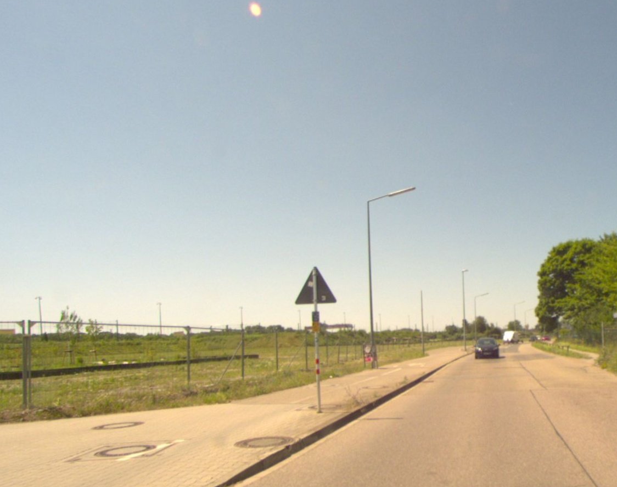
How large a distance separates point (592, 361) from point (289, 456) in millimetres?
22072

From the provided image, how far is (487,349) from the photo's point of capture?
1275 inches

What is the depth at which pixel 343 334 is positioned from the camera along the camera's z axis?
102 feet

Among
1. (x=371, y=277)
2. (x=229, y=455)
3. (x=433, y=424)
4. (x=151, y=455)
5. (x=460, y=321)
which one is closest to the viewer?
(x=229, y=455)

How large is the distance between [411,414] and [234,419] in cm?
360

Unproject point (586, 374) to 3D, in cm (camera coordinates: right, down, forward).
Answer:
(1018, 463, 1621)

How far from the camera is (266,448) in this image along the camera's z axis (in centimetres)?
733

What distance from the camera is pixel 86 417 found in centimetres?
1170

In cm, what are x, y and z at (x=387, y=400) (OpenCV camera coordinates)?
(193, 387, 1216)

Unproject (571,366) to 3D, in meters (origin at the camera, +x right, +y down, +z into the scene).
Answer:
(11.88, 5.35, 20.28)

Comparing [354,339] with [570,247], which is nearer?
[354,339]

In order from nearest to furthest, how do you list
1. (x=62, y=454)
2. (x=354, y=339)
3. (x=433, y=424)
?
(x=62, y=454)
(x=433, y=424)
(x=354, y=339)

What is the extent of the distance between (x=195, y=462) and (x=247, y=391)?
7.89 metres

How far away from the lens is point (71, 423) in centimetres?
1154

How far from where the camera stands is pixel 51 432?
1047cm

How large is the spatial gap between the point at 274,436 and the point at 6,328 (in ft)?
22.0

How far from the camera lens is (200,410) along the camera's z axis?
12.3 m

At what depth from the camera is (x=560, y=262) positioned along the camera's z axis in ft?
194

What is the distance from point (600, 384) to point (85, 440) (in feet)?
41.9

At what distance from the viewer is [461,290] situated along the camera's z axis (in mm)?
50280

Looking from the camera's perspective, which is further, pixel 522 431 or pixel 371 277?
pixel 371 277

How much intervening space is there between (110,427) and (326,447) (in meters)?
5.00

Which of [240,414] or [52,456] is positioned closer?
[52,456]
